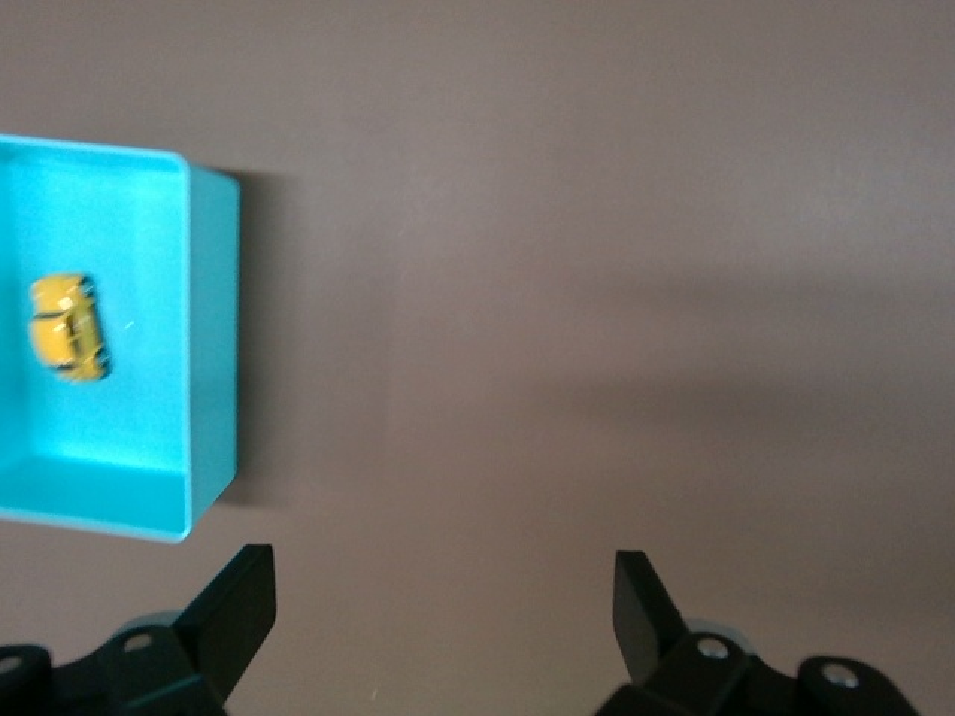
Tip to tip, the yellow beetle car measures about 10.2 centimeters.
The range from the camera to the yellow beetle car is 53.2 centimeters.
